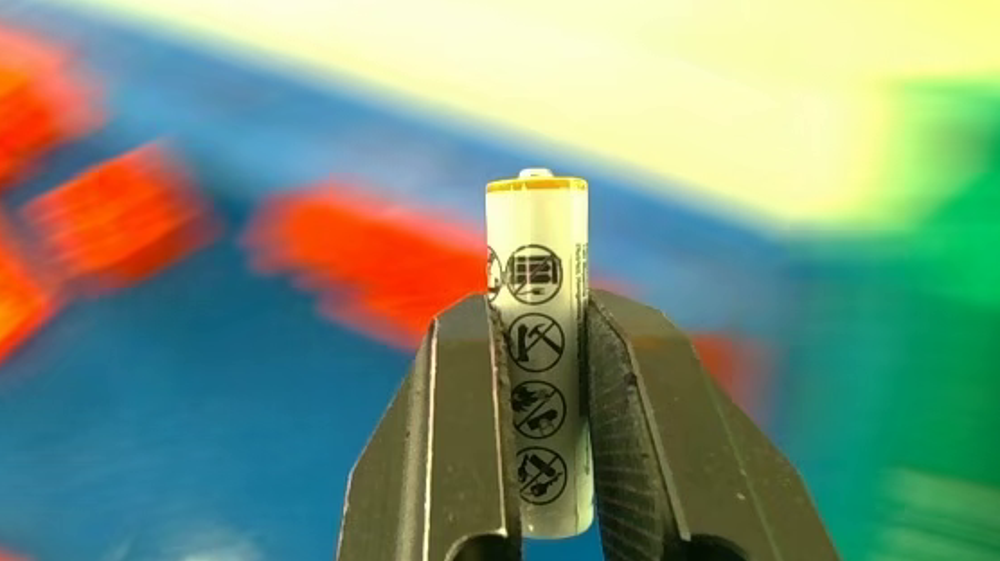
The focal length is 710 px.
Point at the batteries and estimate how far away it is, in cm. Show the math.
Location: (536, 225)
Endpoints: (537, 168), (541, 538)
Size in the image = √((541 − 537)² + (538 − 168)²) = 370 px
Physical size ≈ 5.0 cm
Distance = focal length × physical size ÷ size in the image = 710 × 5.0 ÷ 370 = 9.6 cm
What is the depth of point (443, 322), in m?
0.086
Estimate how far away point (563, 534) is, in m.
0.097
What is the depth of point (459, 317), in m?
0.087
